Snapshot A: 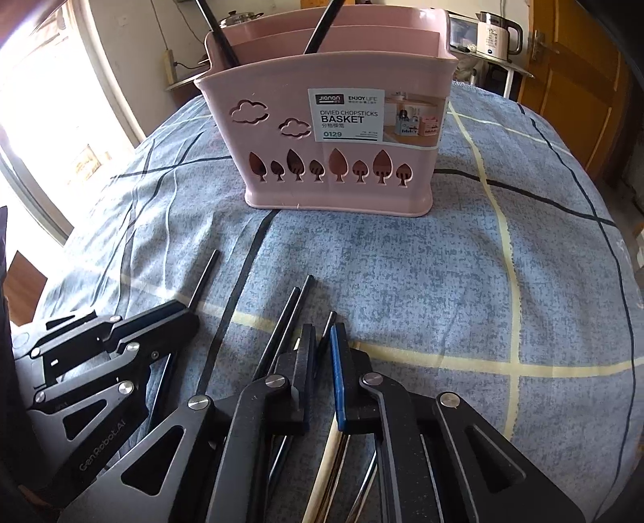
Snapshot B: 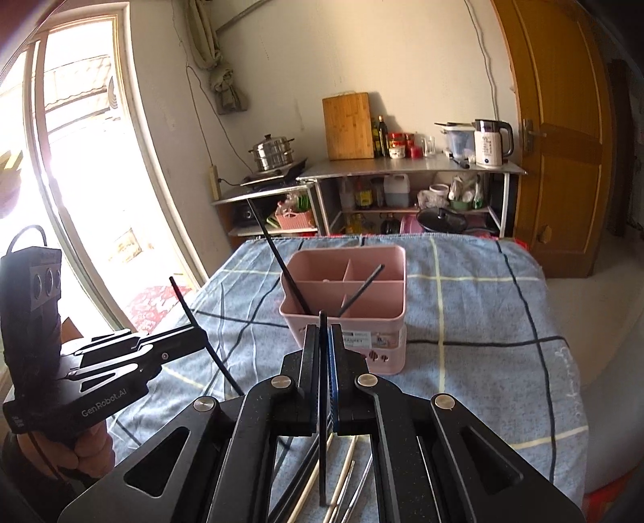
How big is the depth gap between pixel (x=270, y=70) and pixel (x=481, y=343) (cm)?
99.3

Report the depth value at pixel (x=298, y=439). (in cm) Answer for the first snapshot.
10.0

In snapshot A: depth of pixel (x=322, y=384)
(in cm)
11.3

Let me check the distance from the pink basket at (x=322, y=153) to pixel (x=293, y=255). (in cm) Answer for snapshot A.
6.6

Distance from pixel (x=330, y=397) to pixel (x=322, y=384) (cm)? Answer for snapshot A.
0.8

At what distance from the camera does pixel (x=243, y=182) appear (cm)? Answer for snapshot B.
138.4

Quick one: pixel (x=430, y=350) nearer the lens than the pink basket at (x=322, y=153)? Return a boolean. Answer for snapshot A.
True

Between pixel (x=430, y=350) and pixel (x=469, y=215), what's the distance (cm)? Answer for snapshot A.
10.1

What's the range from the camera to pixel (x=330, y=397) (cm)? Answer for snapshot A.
10.9

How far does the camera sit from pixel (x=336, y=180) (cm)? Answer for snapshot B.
150.0

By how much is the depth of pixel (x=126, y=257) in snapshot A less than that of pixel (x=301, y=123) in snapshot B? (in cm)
130.9

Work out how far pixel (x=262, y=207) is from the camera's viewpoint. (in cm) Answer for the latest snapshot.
156.2

